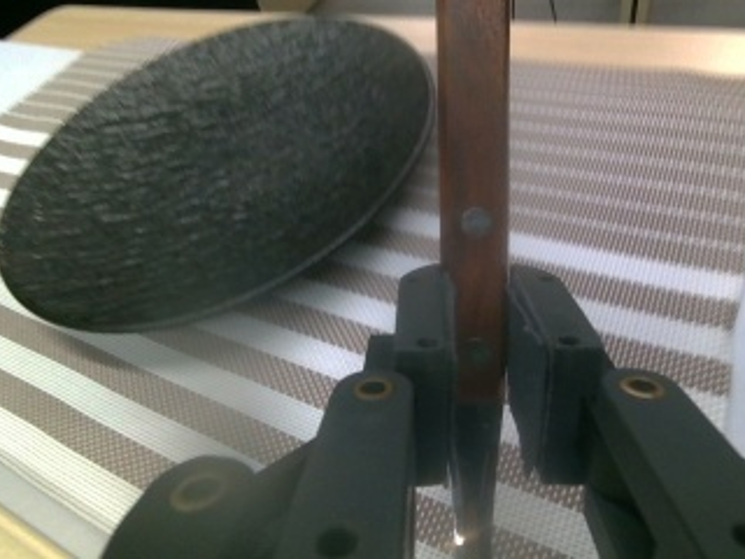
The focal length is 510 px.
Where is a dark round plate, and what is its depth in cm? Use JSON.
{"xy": [236, 157], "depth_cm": 24.7}
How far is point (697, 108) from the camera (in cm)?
21.9
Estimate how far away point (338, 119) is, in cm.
24.2
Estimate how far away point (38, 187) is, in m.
0.24
